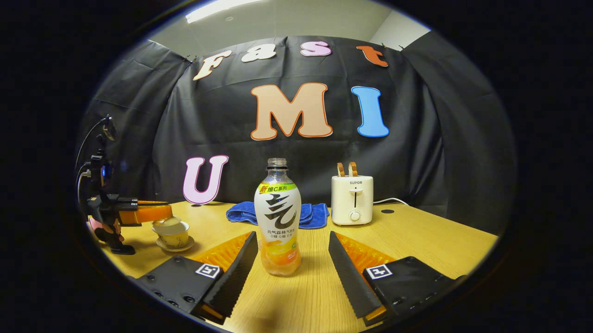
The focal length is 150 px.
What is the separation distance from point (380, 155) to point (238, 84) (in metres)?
0.916

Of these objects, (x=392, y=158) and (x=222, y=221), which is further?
(x=392, y=158)

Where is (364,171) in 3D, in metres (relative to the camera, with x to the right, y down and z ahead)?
(0.337, 0.007, 0.686)

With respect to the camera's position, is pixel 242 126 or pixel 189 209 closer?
pixel 189 209

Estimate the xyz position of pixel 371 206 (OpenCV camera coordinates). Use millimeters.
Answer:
(232, 128, 409)

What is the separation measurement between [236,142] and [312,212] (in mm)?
568

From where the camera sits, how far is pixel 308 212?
1.749 feet

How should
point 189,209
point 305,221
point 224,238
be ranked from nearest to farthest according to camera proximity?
point 224,238
point 305,221
point 189,209

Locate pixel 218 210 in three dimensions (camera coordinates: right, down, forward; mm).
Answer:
(-366, 215, 607)

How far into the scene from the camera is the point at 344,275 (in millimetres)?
83

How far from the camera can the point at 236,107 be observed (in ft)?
2.348

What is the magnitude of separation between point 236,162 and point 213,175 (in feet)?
0.550

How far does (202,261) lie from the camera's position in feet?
0.251

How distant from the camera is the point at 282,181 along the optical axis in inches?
7.50

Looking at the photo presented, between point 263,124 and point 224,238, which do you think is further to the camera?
point 263,124

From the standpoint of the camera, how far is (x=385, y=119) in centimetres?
66.0

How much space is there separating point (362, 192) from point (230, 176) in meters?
0.676

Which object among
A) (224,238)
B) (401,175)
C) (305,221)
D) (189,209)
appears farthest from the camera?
(401,175)

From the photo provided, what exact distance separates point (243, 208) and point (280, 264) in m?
0.392

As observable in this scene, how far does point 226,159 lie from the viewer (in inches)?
30.38

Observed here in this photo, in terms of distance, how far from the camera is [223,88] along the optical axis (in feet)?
2.356

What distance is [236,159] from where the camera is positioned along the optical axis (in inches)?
30.12

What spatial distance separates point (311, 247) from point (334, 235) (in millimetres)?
214
